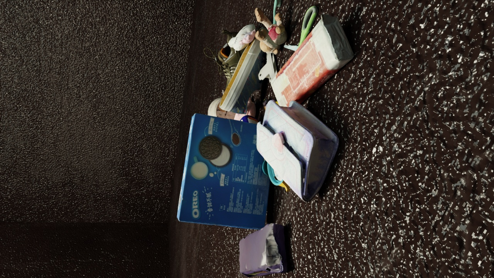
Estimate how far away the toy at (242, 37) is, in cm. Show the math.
Edge pixels: (230, 47), (254, 25)
True size ≈ 8.2 cm
Size in pixels = sqrt((254 - 230)^2 + (47 - 25)^2) = 33 px
Focal length ≈ 350 px
Depth = focal length * true size / size in pixels = 350 * 8.2 / 33 = 87.0 cm
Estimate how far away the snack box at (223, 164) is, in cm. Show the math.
Edge pixels: (234, 119), (219, 225)
True size ≈ 24.2 cm
Size in pixels = sqrt((234 - 219)^2 + (225 - 119)^2) = 107 px
Depth = focal length * true size / size in pixels = 350 * 24.2 / 107 = 79.2 cm
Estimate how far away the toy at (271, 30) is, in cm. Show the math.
Edge pixels: (276, 13), (276, 54)
True size ≈ 9.2 cm
Size in pixels = 54 - 13 = 41 px
Depth = focal length * true size / size in pixels = 350 * 9.2 / 41 = 78.5 cm
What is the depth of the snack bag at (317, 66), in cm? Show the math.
Edge pixels: (342, 26), (279, 105)
True size ≈ 18.0 cm
Size in pixels = sqrt((342 - 279)^2 + (105 - 26)^2) = 101 px
Depth = focal length * true size / size in pixels = 350 * 18.0 / 101 = 62.4 cm
